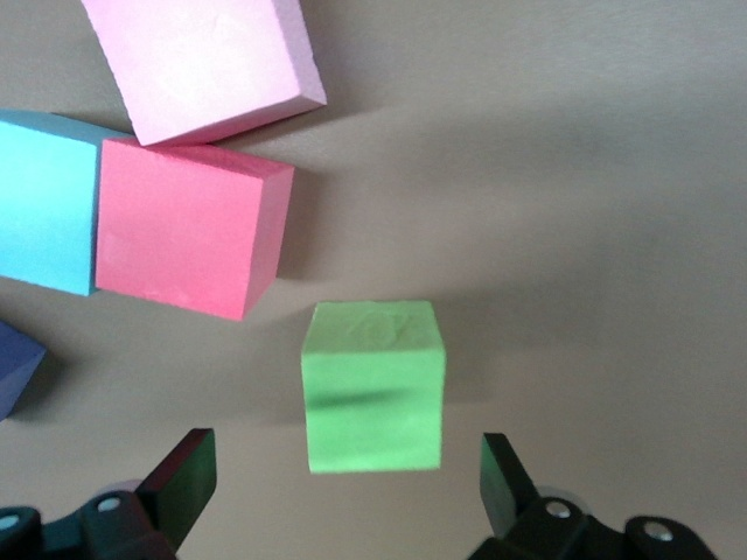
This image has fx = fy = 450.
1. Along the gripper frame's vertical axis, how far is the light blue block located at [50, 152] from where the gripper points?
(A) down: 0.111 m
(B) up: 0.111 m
B
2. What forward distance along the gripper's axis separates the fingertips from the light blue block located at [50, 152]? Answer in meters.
0.011 m
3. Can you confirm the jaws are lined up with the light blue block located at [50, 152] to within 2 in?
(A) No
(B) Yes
A
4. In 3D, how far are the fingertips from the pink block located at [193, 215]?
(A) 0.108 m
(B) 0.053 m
A
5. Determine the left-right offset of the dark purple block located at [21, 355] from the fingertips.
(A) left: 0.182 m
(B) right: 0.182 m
A
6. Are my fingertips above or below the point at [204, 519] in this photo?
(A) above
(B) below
A
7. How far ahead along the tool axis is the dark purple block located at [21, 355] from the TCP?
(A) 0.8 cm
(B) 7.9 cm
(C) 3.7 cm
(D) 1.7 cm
B
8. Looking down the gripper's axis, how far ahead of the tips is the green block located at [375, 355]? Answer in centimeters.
2.5 cm
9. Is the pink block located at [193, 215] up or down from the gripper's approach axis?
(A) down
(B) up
B
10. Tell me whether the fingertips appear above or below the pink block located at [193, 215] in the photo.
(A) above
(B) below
B
